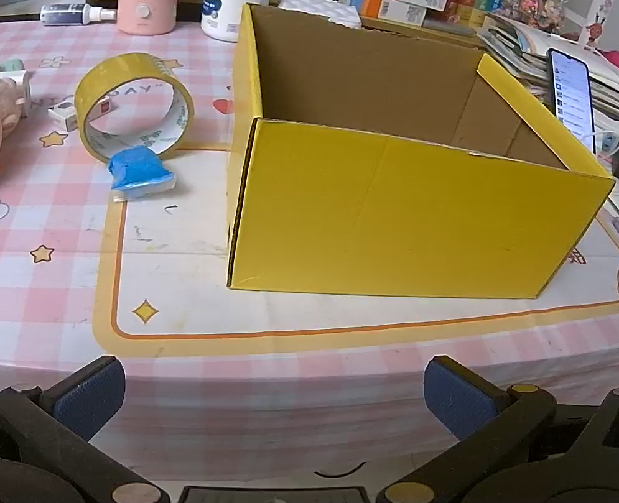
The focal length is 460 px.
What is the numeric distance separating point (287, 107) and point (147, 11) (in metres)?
0.289

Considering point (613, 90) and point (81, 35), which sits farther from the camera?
point (613, 90)

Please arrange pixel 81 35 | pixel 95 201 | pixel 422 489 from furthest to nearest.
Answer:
pixel 81 35, pixel 95 201, pixel 422 489

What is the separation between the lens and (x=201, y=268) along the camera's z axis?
288mm

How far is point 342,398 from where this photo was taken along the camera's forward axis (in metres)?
0.267

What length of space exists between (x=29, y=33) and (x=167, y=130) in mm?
378

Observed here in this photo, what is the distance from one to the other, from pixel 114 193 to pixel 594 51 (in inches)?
35.49

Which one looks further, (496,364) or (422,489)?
(496,364)

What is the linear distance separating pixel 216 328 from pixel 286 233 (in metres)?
0.067

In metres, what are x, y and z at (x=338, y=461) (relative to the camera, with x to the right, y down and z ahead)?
(0.024, 0.159, 0.329)

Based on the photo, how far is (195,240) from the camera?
30.4cm

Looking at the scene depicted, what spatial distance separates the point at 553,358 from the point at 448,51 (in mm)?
287

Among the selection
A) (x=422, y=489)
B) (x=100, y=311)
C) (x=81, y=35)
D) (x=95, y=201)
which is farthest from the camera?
(x=81, y=35)

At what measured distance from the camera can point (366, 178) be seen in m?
0.233

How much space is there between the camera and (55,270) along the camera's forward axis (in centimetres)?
25.7

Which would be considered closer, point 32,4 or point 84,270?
point 84,270

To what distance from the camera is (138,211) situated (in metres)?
0.311

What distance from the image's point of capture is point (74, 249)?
27.4 centimetres

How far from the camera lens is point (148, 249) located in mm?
289

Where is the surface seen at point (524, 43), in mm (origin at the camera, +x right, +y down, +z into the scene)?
(321, -303, 586)

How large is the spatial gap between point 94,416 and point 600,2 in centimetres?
101.1

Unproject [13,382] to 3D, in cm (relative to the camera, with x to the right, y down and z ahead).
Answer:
(-16.0, 7.2, 21.0)

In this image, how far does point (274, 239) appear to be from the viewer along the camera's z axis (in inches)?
10.06
